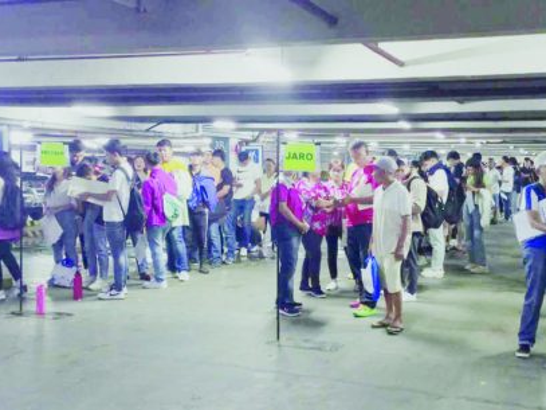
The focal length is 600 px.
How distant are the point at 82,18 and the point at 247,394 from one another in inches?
166

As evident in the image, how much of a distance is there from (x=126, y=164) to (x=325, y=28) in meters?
3.38

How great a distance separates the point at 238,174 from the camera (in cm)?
1026

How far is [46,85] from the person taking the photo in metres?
10.2

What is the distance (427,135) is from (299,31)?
48.4 ft

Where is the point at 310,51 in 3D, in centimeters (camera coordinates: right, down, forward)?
(53, -212, 837)

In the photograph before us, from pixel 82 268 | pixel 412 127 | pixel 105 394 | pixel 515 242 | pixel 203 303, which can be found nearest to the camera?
pixel 105 394

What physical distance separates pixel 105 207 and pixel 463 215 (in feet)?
18.4

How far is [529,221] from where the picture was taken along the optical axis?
15.8 ft

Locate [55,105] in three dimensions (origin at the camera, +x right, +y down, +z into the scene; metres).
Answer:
(-4.72, -2.17, 13.55)

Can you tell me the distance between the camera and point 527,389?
427cm

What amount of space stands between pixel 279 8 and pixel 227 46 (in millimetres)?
642

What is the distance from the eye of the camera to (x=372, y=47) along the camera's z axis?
703 centimetres

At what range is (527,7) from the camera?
16.8 feet

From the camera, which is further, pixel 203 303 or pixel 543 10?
pixel 203 303

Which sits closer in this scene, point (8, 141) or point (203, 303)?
point (203, 303)

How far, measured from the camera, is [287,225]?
6.43 m

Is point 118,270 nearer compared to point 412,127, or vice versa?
point 118,270

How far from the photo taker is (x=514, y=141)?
75.7ft

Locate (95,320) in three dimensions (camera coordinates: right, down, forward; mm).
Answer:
(-1837, 1202, 6443)

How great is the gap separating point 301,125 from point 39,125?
6.83 m

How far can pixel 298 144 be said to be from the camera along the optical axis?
7.89 metres

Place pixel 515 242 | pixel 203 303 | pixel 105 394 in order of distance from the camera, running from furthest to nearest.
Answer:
1. pixel 515 242
2. pixel 203 303
3. pixel 105 394
